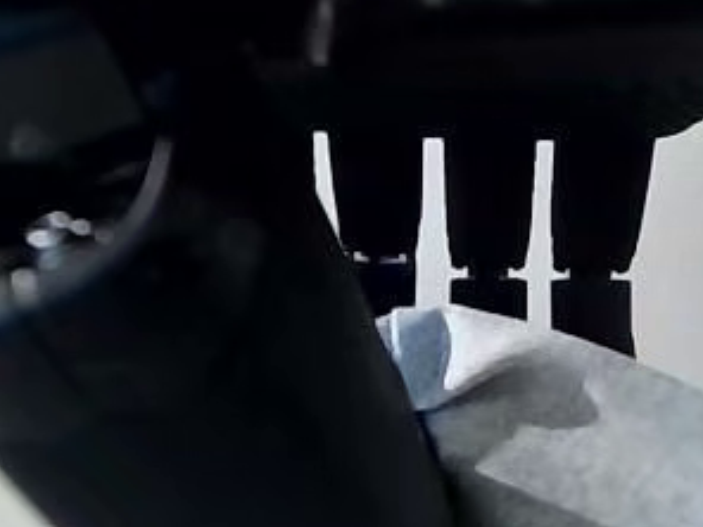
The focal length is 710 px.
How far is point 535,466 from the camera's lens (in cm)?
9.3

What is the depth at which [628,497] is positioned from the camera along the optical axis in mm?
86

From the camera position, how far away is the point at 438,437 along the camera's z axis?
10.0 cm

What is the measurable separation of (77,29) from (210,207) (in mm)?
16

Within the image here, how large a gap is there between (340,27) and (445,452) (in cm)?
5.9

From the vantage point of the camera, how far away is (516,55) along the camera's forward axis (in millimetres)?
68

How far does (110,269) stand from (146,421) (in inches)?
0.58

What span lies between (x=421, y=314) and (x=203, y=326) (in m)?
0.059

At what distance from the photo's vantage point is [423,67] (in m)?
0.068

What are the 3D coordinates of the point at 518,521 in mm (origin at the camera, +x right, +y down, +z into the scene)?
(22, 34, 90)

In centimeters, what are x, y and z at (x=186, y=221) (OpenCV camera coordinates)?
(-1.2, -0.3, 5.7)

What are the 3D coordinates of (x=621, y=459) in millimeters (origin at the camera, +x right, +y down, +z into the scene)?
(36, 26, 91)

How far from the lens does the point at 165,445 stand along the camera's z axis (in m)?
0.064

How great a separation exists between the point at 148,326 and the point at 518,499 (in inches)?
2.22

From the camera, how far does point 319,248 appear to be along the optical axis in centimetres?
6.5

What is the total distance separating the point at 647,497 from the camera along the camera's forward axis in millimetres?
86

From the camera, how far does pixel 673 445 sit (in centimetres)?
8.9
